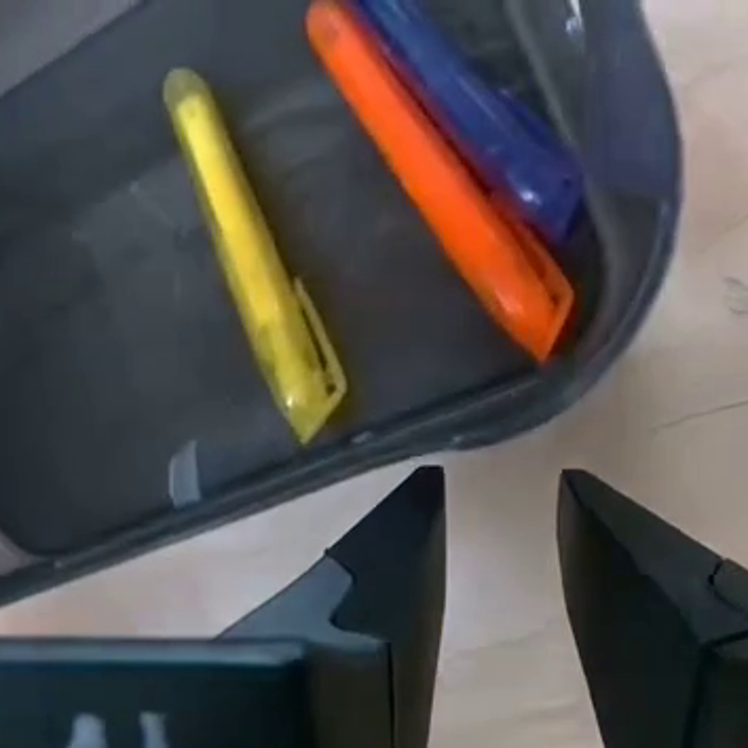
Q: Exercise: find the lateral displacement from the fingertips to the dark bin located at (634, 191). In meters, please. Round it.
A: Right by 0.03 metres
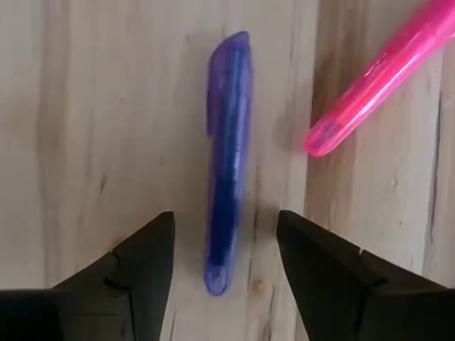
Q: Exercise: find the lateral displacement from the fingertips to the pink marker located at (385, 77). In meters, please. Round it.
A: Right by 0.05 metres
